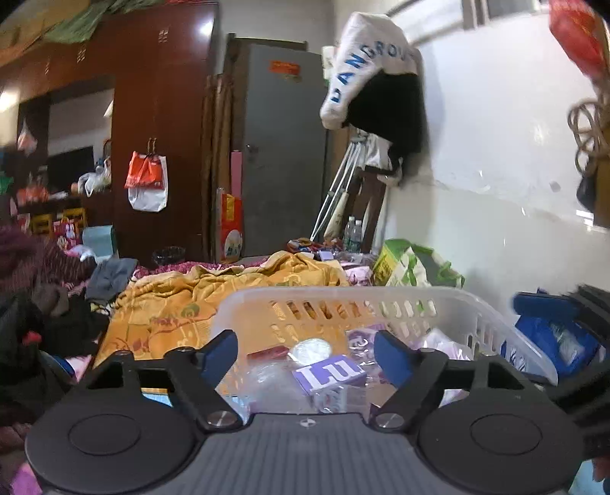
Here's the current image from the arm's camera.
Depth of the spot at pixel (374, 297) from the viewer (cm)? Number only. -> 29.7
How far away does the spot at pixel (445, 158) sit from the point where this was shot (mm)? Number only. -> 976
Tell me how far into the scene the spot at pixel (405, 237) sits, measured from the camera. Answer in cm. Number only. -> 132.4
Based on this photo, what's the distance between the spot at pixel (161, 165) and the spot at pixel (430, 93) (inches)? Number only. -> 71.4
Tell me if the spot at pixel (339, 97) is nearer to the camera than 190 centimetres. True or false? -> true
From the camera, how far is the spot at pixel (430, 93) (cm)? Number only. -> 98.3
